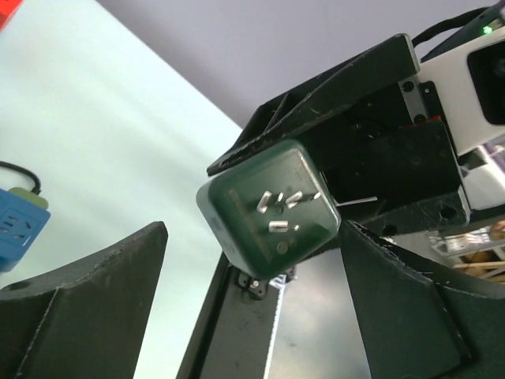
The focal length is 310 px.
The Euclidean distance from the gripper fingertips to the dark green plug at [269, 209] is 13 mm.
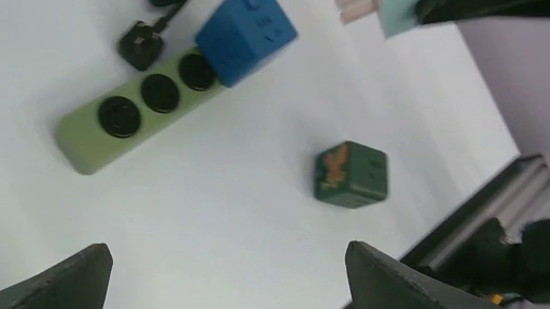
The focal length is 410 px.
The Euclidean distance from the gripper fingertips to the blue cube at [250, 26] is 262 mm.
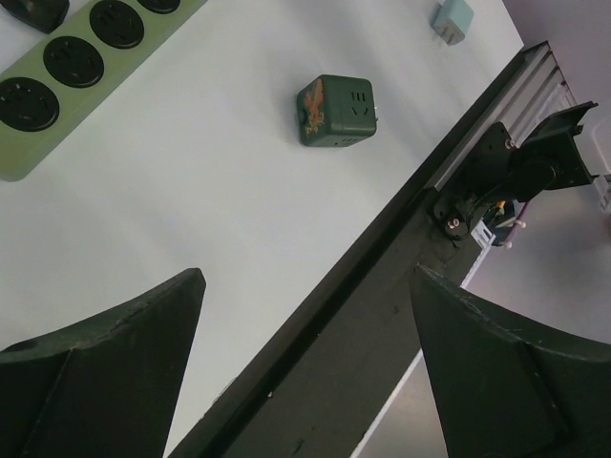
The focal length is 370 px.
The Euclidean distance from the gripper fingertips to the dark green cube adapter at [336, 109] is 232 mm.
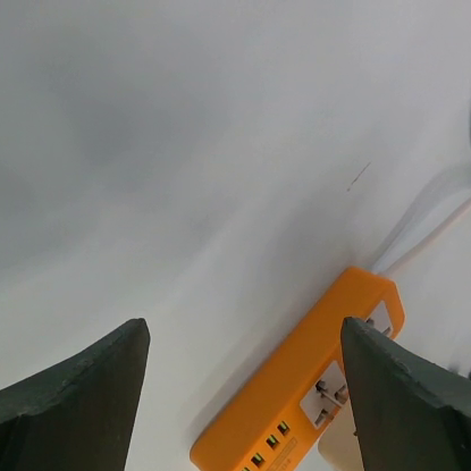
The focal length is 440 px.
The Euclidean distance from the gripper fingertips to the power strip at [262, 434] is 106 mm.
